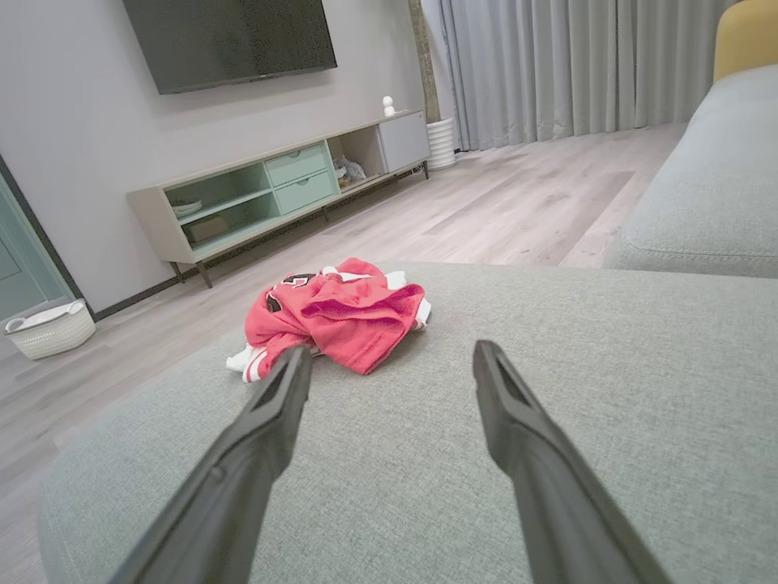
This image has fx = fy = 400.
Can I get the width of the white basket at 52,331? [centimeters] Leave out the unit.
19.8

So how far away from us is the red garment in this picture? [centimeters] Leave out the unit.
33.2

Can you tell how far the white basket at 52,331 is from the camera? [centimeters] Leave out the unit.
164.0

